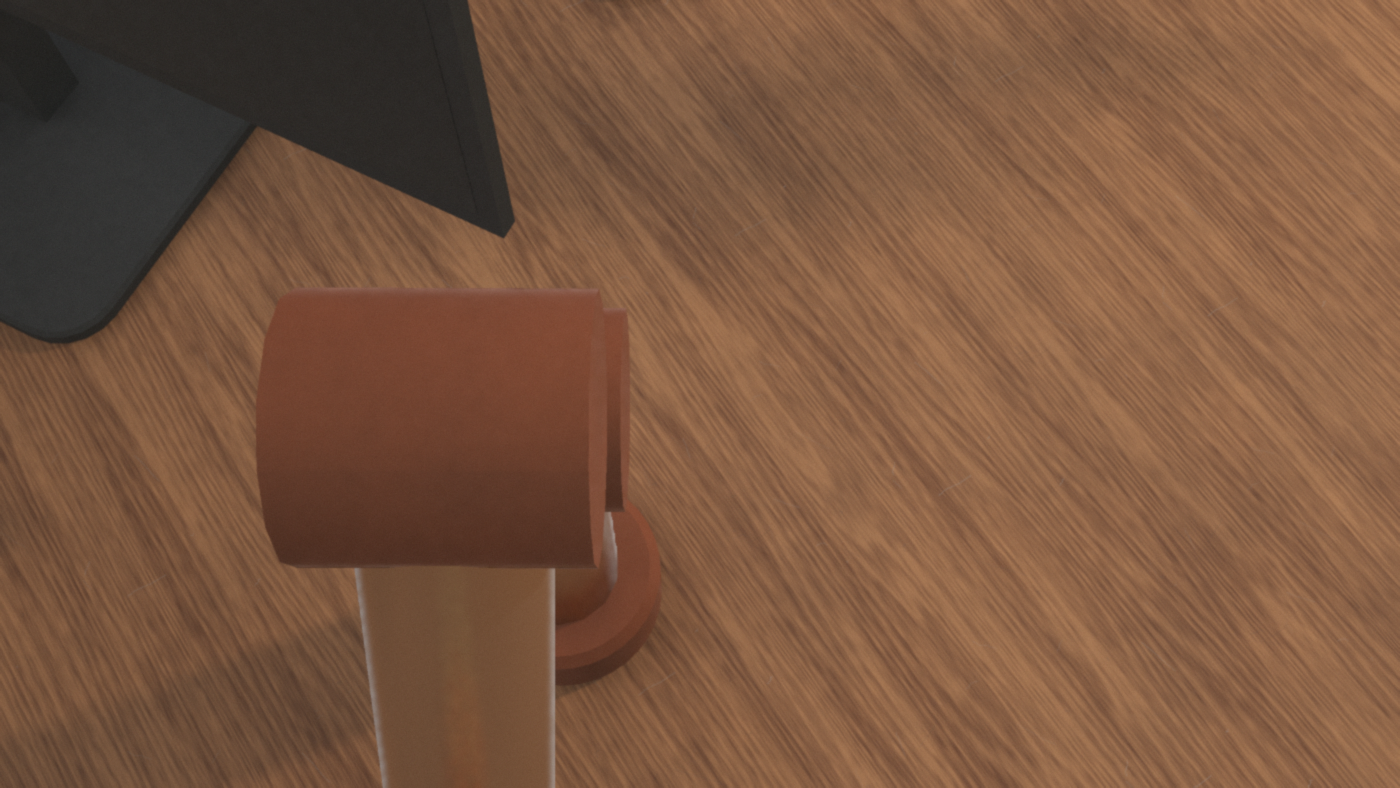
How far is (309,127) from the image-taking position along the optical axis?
1.738ft

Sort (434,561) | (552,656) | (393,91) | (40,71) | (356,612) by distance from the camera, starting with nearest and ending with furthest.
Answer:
(434,561) < (552,656) < (393,91) < (356,612) < (40,71)

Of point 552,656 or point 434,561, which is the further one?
point 552,656

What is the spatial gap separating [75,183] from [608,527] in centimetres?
32.8

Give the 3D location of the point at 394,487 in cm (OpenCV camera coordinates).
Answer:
(-6.0, 1.8, 29.2)

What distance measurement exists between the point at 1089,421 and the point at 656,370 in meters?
0.19

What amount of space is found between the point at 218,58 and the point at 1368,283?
49.5 centimetres

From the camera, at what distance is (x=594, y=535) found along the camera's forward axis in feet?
1.01

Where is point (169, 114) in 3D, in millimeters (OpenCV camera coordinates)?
(-245, -129, 694)

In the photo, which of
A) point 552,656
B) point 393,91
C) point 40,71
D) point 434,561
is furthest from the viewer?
point 40,71

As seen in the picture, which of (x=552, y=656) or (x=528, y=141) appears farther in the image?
(x=528, y=141)

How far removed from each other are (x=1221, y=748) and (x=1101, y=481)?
0.12 m

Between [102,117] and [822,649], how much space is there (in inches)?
16.09

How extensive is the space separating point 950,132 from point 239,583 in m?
0.38

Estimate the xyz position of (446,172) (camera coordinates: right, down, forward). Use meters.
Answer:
(-0.086, -0.075, 0.508)

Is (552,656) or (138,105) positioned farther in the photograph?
(138,105)

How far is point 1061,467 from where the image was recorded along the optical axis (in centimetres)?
63.6

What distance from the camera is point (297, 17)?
463mm

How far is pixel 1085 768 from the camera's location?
585 millimetres

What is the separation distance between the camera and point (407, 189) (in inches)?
21.13

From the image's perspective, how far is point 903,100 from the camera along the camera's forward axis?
71.1 cm

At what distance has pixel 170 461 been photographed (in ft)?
2.09

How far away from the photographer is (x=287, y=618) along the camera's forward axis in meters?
0.61
